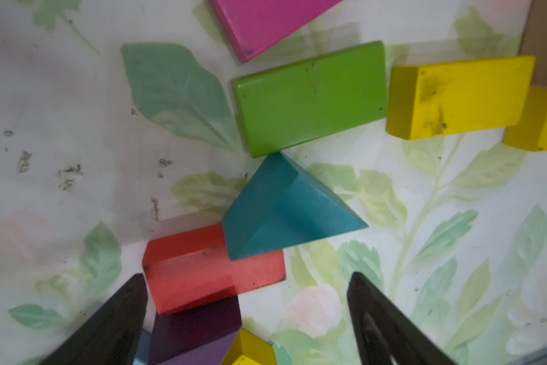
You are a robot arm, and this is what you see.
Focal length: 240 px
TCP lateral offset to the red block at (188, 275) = left 26 millimeters
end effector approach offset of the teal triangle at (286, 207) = 8 millimeters
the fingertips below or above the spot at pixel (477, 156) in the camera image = below
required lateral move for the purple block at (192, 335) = left
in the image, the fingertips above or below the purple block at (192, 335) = above
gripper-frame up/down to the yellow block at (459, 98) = up 59 millimeters
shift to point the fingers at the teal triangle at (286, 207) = right 13 millimeters, then up 31 millimeters
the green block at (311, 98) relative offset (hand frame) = right 24 millimeters, then up 62 millimeters, then forward 31 millimeters
